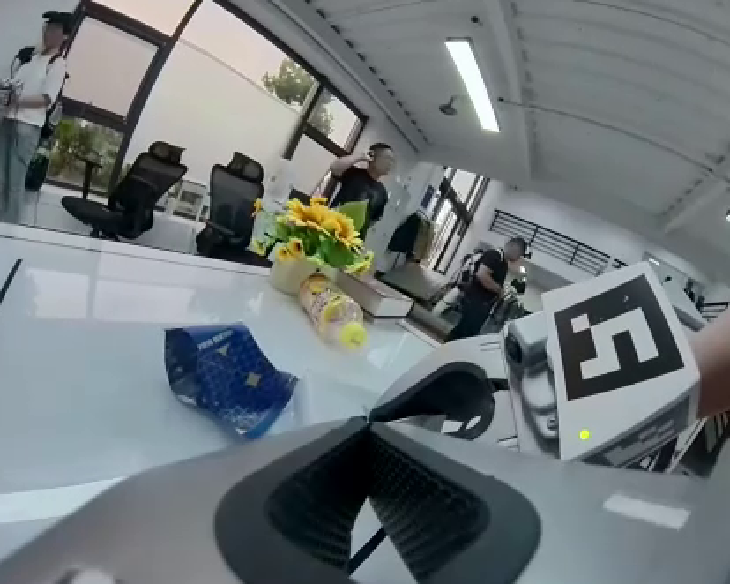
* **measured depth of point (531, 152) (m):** 2.80
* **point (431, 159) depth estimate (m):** 4.26
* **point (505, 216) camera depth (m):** 5.04
